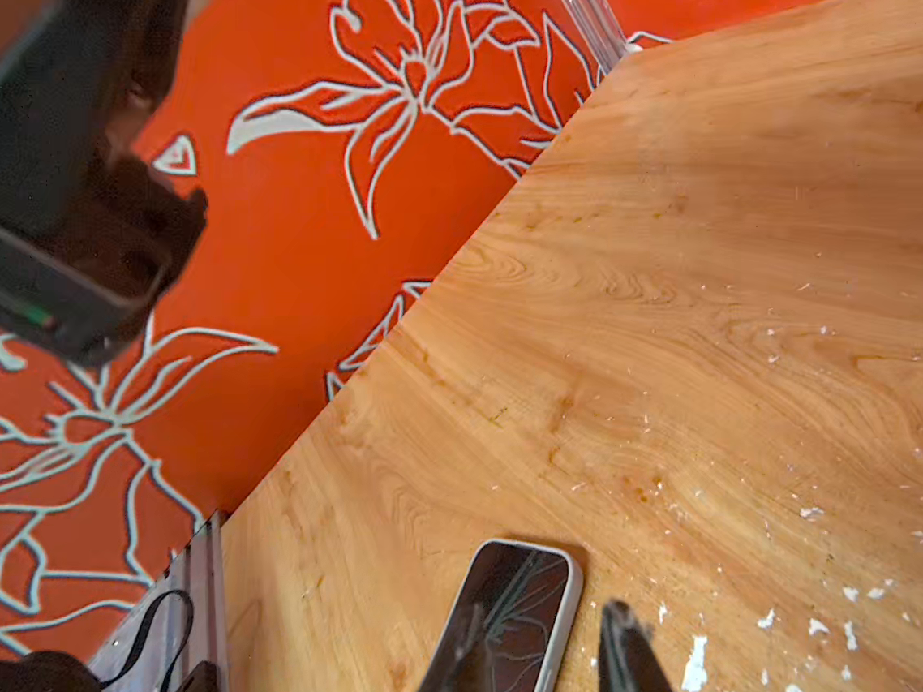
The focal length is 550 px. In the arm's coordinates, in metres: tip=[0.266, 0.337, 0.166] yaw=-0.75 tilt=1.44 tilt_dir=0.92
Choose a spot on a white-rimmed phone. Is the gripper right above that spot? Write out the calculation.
White-rimmed phone: at (521, 590)
Going straight down, the gripper lands: below the image
Offset right in the image ≈ -0.107 m
Offset up in the image ≈ 0.102 m
Image right, in the arm's axes = (cos(yaw), sin(yaw)) = (cos(-0.75), sin(-0.75)) = (0.732, -0.682)
Image up, in the arm's axes = (-sin(yaw), cos(yaw)) = (0.682, 0.732)
Move = offset right × image right + offset up × image up = -0.107 × (0.732, -0.682) + 0.102 × (0.682, 0.732) = (-0.009, 0.148) m
Target = tip + move = (0.266, 0.337) + (-0.009, 0.148) = (0.257, 0.485) m
Distance to move = √((-0.009)² + 0.148²) = 0.148 m
Lined up (within 0.02 m)? 0.148 ≥ 0.02, so no
